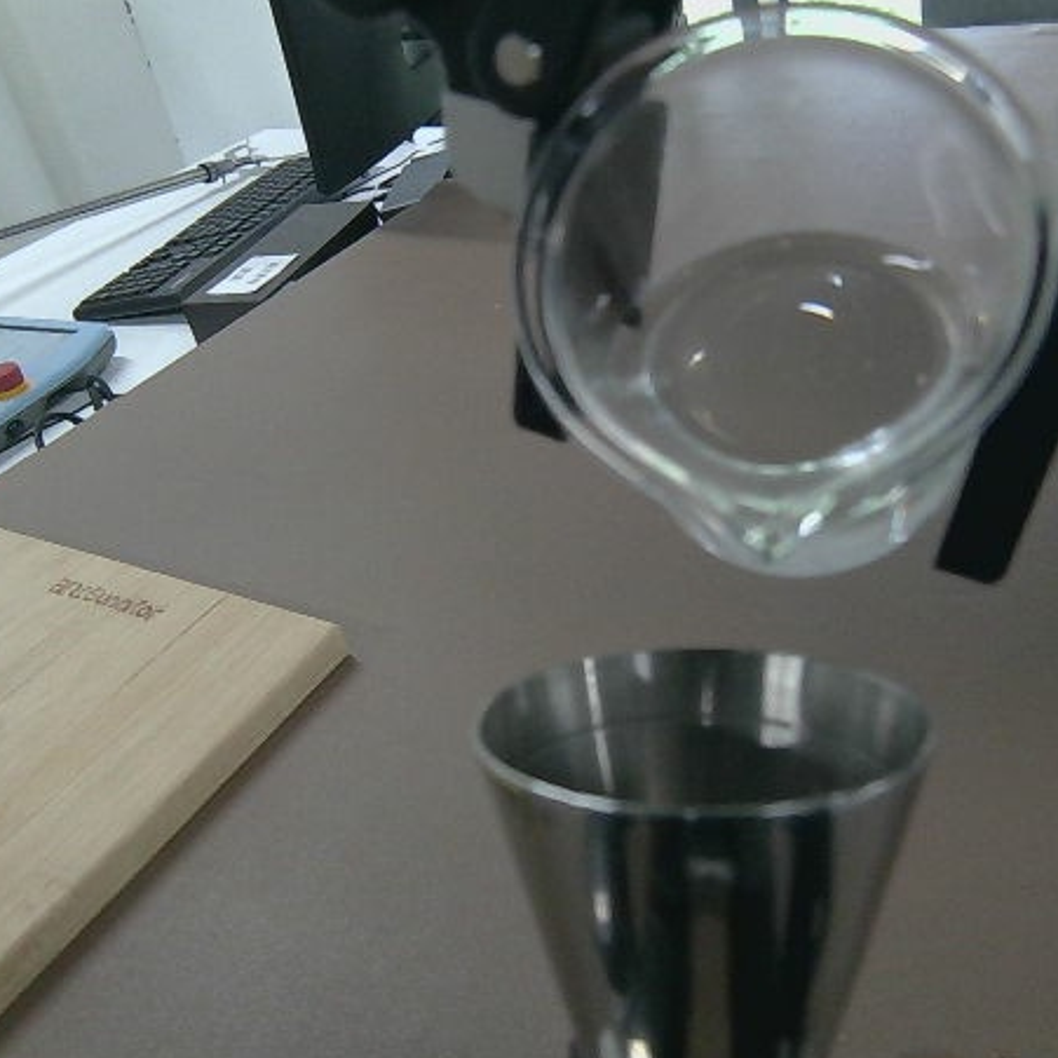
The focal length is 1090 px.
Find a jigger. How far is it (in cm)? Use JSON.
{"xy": [744, 761], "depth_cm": 13.3}
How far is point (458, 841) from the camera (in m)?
0.37
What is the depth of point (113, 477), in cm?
61.8
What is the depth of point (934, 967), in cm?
30.9
